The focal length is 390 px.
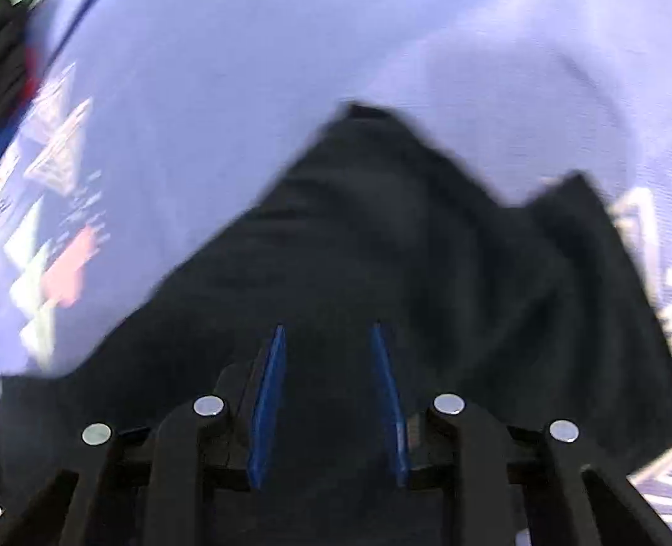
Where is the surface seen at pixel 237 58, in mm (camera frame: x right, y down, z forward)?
(-66, -142, 222)

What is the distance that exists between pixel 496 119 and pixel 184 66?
0.21 metres

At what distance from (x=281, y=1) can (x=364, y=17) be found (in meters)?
0.06

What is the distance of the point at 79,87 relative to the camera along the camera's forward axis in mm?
270

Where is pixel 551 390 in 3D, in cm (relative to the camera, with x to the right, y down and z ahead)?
(9.5, 5.4, 14.7)

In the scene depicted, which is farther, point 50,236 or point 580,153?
point 50,236

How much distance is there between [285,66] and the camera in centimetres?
21.5

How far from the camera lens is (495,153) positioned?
0.17 meters

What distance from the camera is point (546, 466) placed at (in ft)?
0.21

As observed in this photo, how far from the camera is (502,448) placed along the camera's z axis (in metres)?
0.07

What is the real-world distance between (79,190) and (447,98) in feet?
0.99

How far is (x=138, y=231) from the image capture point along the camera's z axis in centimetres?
25.6

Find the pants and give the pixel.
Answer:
(429,265)

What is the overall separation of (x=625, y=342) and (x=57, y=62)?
20.28 inches

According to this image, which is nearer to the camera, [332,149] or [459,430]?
[459,430]

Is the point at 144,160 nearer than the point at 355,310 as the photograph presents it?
No

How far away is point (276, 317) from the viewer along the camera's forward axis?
7.29 inches

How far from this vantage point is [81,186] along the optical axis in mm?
278
